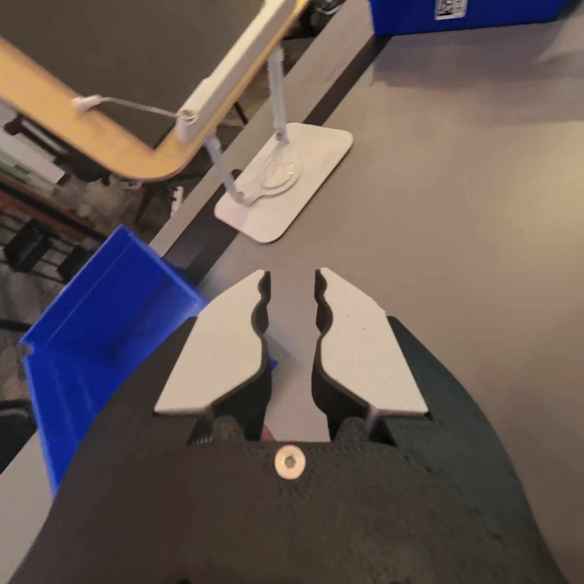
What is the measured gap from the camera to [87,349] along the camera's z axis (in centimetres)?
39.1

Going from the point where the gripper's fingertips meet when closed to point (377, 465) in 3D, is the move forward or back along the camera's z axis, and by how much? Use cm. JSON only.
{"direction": "back", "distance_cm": 9.4}

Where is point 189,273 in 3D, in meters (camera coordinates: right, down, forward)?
(-0.173, -0.031, 0.411)

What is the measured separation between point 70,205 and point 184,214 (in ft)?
10.091

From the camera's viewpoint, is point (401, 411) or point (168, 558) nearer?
point (168, 558)

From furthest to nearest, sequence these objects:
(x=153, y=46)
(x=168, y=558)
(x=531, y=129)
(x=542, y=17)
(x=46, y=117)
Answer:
1. (x=542, y=17)
2. (x=531, y=129)
3. (x=153, y=46)
4. (x=46, y=117)
5. (x=168, y=558)

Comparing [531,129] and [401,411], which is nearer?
[401,411]

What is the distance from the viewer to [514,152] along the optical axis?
280 millimetres

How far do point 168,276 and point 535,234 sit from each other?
49.2 centimetres

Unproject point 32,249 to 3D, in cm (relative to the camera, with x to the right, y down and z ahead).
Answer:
(-155.5, -25.3, 146.9)

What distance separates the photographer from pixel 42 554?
41 millimetres

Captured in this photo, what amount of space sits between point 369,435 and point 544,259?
0.929 feet

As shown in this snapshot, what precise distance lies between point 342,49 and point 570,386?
640 millimetres

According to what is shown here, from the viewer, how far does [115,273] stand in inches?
14.68

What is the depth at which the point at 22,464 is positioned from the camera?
15.60 inches

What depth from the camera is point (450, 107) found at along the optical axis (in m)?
0.337

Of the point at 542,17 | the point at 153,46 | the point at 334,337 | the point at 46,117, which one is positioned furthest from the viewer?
the point at 542,17

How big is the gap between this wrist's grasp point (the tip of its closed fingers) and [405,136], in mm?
335

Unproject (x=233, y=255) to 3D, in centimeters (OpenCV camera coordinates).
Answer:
(-9.2, -5.9, 38.8)

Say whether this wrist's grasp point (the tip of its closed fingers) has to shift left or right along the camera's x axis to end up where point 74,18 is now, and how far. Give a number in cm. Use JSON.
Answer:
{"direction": "left", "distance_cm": 18.9}

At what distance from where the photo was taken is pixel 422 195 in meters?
0.304

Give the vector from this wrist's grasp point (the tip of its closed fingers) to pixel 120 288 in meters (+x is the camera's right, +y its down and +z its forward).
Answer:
(-0.271, 0.005, 0.245)

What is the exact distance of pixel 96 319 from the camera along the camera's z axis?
38.6cm

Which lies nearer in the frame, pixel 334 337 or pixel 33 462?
pixel 334 337

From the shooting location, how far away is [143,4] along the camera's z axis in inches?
8.96

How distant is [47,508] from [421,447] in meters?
0.538

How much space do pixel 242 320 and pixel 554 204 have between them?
336mm
